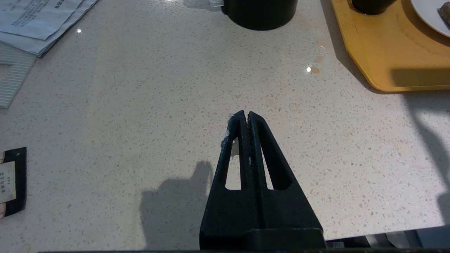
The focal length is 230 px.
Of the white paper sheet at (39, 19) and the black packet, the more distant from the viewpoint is the white paper sheet.
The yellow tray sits 381 mm from the camera.
